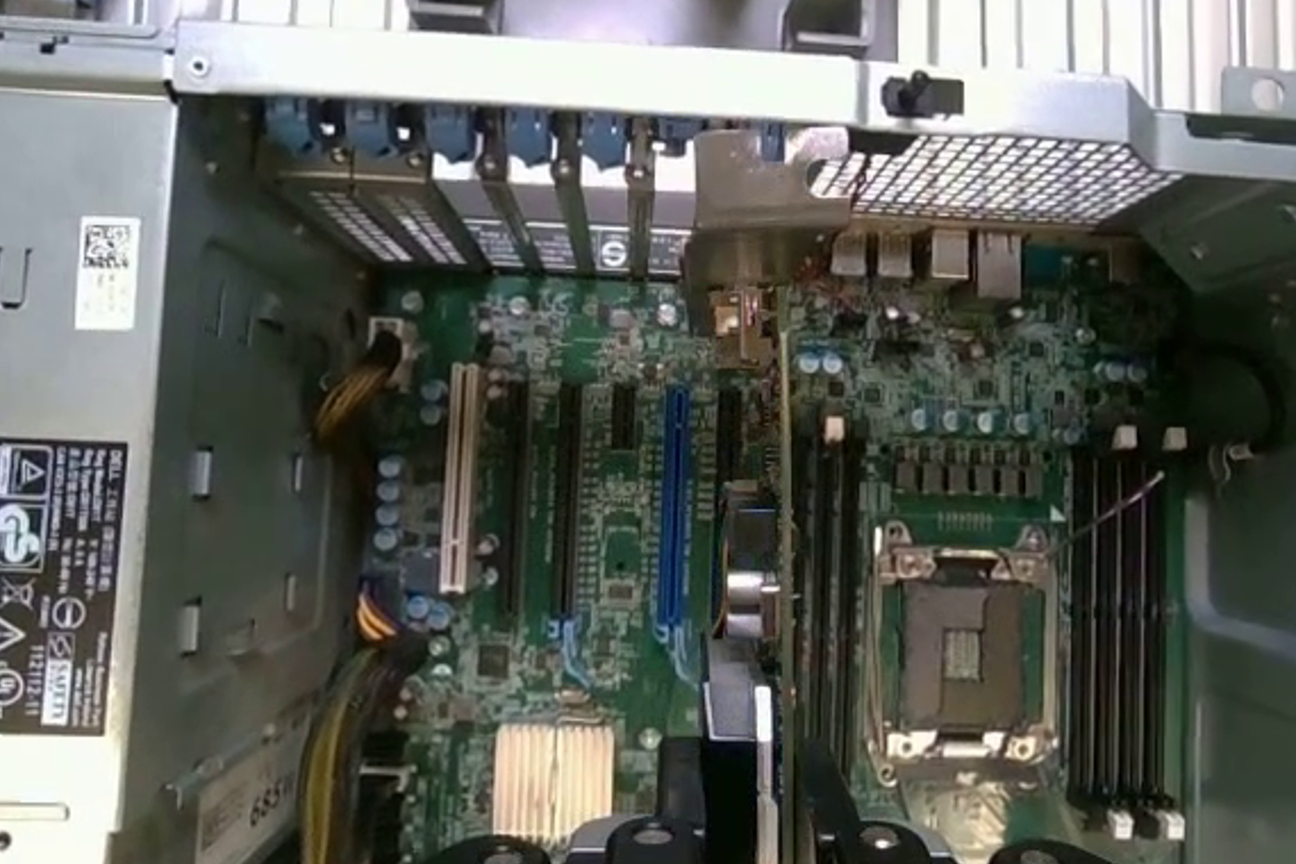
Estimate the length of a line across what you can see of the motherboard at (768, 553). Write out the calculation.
Real size ≈ 30.8 cm
Edges: (370, 541), (1163, 565)
Size in pixels = √((1163 − 370)² + (565 − 541)²) = 793 px
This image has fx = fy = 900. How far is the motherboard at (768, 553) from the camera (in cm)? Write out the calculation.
Distance from the camera = focal length × real size ÷ size in pixels = 900 × 30.8 ÷ 793 = 35.0 cm
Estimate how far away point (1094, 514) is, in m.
0.355
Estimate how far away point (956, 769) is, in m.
0.341
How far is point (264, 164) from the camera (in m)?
0.242
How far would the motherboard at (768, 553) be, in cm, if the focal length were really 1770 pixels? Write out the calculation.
Distance from the camera = focal length × real size ÷ size in pixels = 1770 × 30.8 ÷ 793 = 68.7 cm
